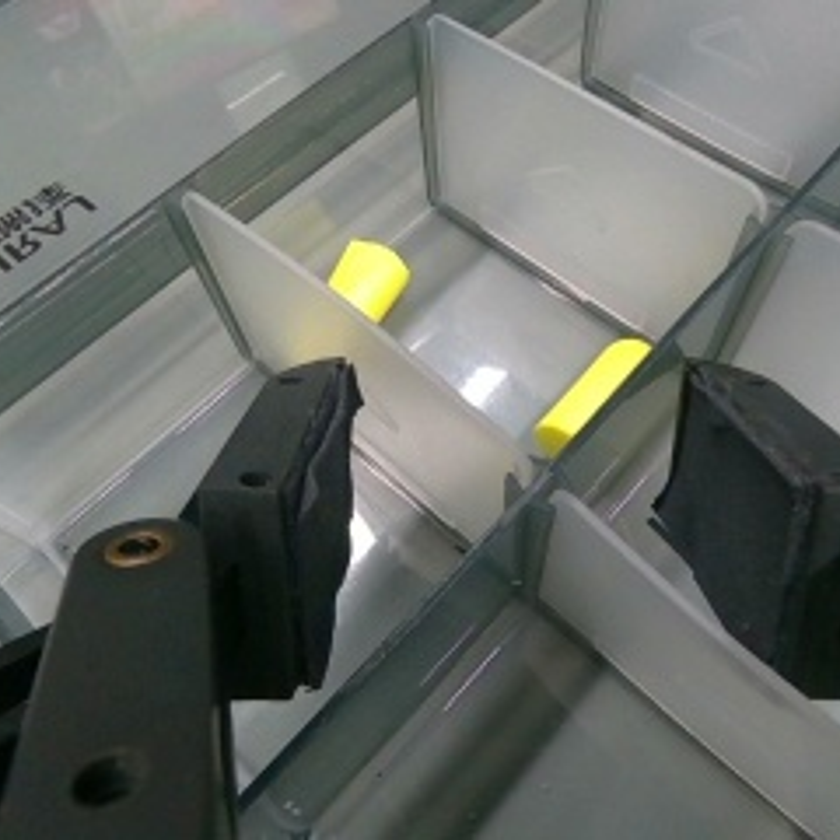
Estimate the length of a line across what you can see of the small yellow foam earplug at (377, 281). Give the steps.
Actual size ≈ 1.2 cm
Edge pixels: (345, 256), (397, 297)
Size in pixels = sqrt((397 - 345)^2 + (297 - 256)^2) = 66 px
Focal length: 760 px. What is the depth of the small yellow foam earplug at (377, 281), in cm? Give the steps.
Distance from the camera = focal length * actual size / size in pixels = 760 * 1.2 / 66 = 13.8 cm
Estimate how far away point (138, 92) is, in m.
0.17
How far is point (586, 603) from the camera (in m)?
0.09
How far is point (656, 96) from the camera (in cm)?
16.0
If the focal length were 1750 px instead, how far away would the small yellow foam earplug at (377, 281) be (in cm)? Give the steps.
Distance from the camera = focal length * actual size / size in pixels = 1750 * 1.2 / 66 = 31.8 cm
